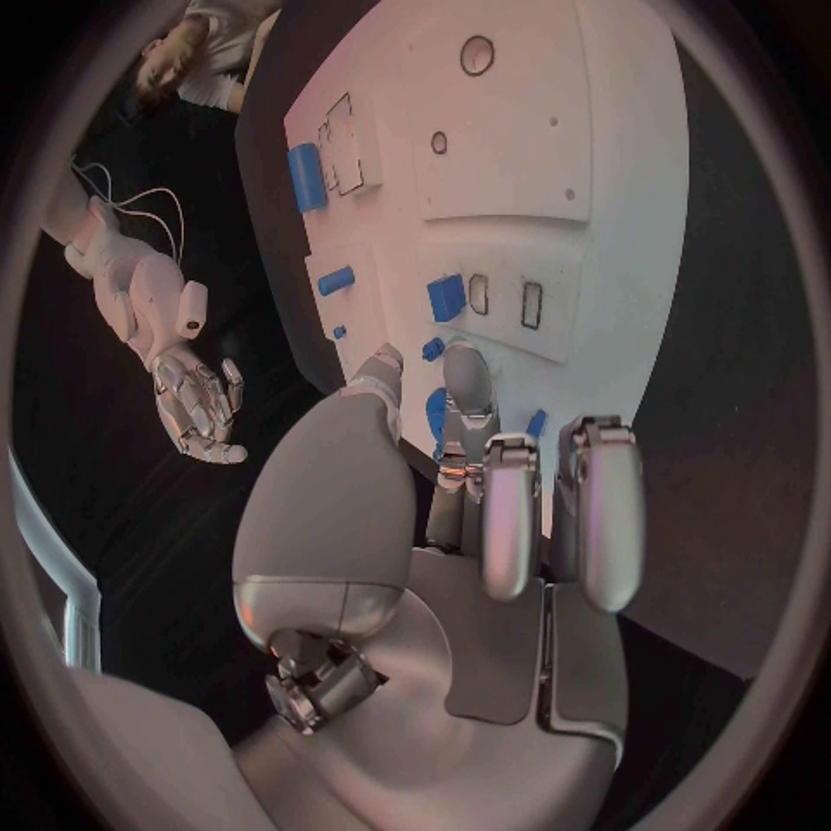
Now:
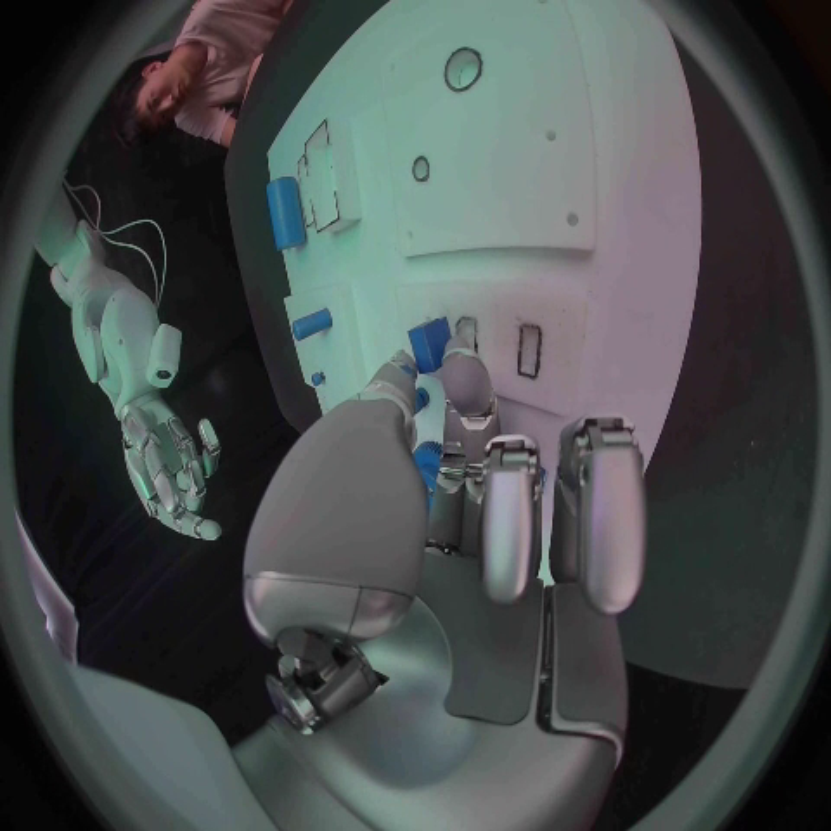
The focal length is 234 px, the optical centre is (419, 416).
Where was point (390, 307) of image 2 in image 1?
[410, 264]
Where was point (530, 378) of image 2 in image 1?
[532, 328]
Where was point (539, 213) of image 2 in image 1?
[541, 188]
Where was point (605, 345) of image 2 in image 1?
[597, 303]
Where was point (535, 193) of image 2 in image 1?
[538, 170]
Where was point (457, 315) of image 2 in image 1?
[470, 273]
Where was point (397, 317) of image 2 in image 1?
[416, 274]
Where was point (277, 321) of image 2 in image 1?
[297, 279]
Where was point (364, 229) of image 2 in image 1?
[385, 194]
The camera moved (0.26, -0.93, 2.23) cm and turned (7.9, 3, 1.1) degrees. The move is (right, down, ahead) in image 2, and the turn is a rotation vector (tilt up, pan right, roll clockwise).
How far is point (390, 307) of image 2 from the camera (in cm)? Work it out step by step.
Match in image 1: (410, 264)
Lens distortion: too large to triangulate
Depth ≈ 17.1 cm
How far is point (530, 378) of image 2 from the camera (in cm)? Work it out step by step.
Match in image 1: (532, 328)
Lens distortion: too large to triangulate
Depth ≈ 11.5 cm
